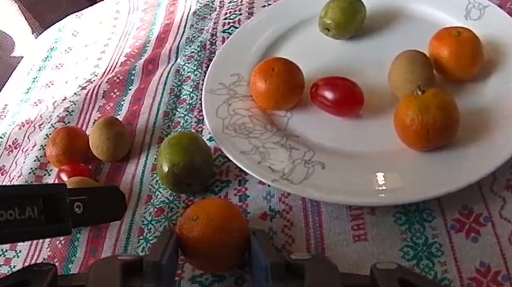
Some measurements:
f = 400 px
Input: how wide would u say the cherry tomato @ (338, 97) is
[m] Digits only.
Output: 0.020
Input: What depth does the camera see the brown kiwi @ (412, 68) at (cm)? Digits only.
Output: 17.6
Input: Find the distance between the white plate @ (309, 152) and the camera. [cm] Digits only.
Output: 18.6
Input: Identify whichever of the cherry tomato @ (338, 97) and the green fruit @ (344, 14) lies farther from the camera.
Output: green fruit
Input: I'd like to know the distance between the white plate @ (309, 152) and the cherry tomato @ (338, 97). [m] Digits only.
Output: 0.032
